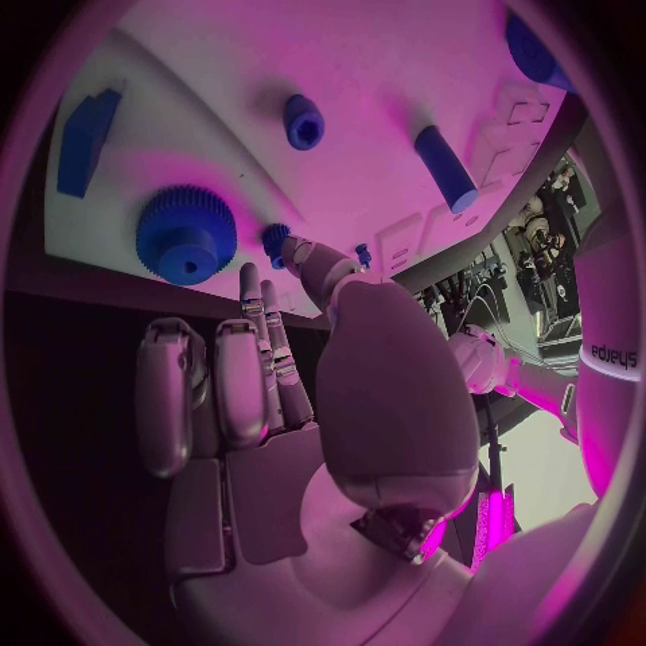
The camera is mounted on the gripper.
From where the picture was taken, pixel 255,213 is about 103 mm away.
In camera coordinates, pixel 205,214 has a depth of 74 mm.
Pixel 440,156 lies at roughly 63 mm from the camera.
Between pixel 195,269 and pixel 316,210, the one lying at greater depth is pixel 316,210.
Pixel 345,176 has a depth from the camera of 96 mm.
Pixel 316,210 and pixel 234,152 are 63 mm apart.
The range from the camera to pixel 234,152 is 65 mm.
